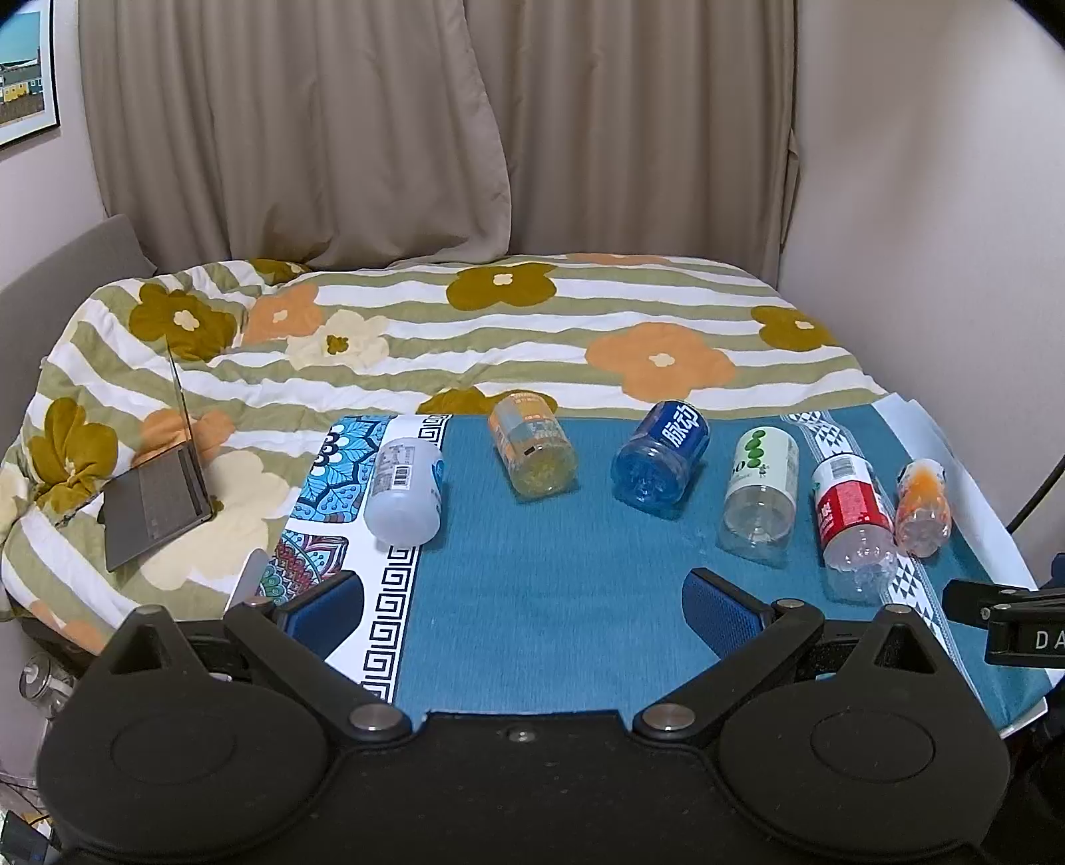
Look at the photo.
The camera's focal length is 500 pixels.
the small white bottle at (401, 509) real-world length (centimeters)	8.7
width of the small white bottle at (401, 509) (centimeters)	5.5
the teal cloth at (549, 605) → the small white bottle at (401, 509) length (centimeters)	12.9
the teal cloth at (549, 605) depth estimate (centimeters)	34.9
